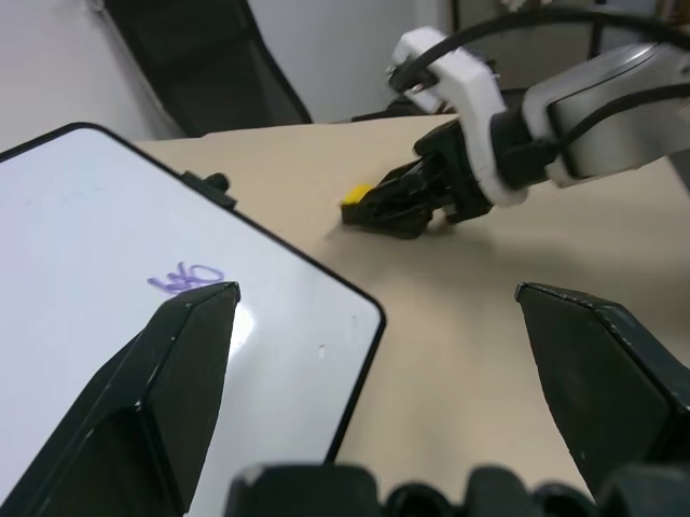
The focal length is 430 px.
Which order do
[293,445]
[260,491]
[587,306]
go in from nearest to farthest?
[260,491]
[587,306]
[293,445]

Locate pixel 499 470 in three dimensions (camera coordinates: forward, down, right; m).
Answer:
(0.053, 0.026, 0.020)

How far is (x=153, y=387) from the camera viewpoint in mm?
61

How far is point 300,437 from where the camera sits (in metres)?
0.197

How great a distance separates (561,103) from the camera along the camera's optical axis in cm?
22.3

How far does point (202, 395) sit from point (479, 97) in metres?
0.235

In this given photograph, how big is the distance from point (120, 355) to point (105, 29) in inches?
42.89

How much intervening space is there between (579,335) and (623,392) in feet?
0.044

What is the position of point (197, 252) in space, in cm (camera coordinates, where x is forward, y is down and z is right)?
(23.9, -0.5, -8.3)

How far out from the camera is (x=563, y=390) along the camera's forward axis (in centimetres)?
8.2

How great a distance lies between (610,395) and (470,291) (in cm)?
22.3

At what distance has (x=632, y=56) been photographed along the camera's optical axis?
0.666ft

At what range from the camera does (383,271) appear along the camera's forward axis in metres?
0.325

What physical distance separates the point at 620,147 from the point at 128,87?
1.017m

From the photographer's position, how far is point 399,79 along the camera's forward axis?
0.244 m

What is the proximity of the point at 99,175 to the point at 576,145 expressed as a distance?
0.875ft

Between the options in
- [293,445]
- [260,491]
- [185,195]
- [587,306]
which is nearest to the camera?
[260,491]

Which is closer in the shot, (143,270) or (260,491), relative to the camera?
(260,491)

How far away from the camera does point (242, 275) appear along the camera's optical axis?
0.798ft

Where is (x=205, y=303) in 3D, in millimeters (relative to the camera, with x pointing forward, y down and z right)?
(82, 8, -27)

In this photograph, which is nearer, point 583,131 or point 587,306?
point 587,306

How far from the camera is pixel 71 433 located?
56 millimetres

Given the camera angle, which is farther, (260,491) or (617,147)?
(617,147)
